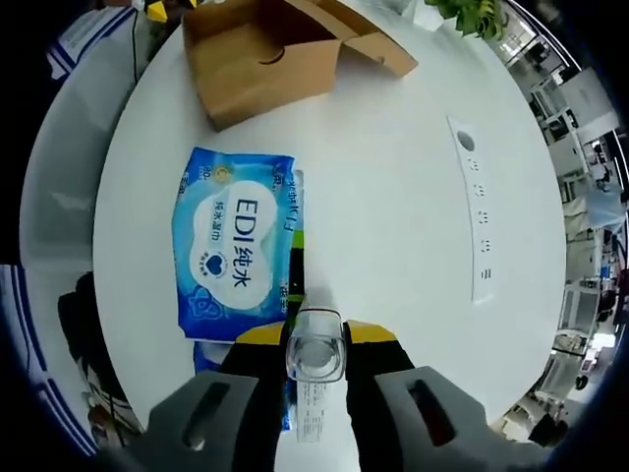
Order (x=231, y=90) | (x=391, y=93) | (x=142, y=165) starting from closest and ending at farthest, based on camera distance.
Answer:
(x=231, y=90) < (x=142, y=165) < (x=391, y=93)

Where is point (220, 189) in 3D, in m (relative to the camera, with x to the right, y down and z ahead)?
(-0.083, -0.038, 0.166)

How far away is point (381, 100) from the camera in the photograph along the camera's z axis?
0.240 meters

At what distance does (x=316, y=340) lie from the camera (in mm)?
91

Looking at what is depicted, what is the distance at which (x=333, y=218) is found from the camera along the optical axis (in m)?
0.214

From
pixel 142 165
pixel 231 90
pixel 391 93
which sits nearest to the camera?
pixel 231 90

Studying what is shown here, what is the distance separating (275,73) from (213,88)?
0.064 metres

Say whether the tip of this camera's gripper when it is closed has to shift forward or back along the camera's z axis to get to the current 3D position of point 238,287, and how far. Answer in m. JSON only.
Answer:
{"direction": "forward", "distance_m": 0.032}

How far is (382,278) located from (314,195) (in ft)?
0.378

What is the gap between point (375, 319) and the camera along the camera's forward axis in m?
0.207

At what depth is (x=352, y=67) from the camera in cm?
24.4

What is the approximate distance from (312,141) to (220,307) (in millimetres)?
197

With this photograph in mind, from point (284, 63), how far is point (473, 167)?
0.980 feet

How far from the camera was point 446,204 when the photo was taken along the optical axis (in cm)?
23.0

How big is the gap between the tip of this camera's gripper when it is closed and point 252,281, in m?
0.075

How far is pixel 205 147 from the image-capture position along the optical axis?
210 mm

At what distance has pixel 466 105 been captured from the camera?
0.263 metres

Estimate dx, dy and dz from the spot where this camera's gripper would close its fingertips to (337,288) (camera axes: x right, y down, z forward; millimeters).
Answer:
(12, 2, 79)

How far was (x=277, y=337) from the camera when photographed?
3.47 inches

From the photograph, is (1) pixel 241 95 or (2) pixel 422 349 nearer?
(1) pixel 241 95

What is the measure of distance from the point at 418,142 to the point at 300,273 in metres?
0.226

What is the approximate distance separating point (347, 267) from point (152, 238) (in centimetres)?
23.0

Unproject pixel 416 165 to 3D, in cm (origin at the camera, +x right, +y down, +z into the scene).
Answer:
(12.8, -8.5, 23.2)

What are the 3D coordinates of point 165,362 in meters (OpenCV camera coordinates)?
(-0.194, 0.168, 0.176)

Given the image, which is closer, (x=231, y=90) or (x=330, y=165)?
(x=231, y=90)

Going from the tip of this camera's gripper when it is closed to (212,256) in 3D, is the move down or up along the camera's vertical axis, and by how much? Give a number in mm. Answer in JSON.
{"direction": "up", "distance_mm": 36}

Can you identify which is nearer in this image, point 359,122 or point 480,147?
point 359,122
